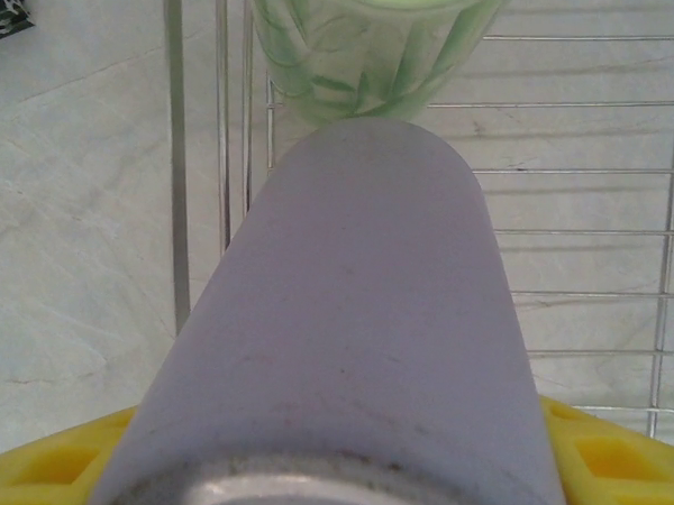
[INFO] straight-line distance the lavender cup seen at (348, 324) to point (630, 446): 0.049 m
[INFO] camera depth of point (630, 446): 0.069 m
[INFO] the lavender cup seen at (348, 324) distance to camera: 0.064 m
[INFO] range to point (649, 77): 0.231 m
[INFO] point (172, 99) range from camera: 0.228 m
[INFO] Euclidean point (649, 77)–point (547, 156): 0.065 m
[INFO] estimated depth of point (640, 302): 0.246 m
[INFO] camera range to point (547, 156): 0.235 m
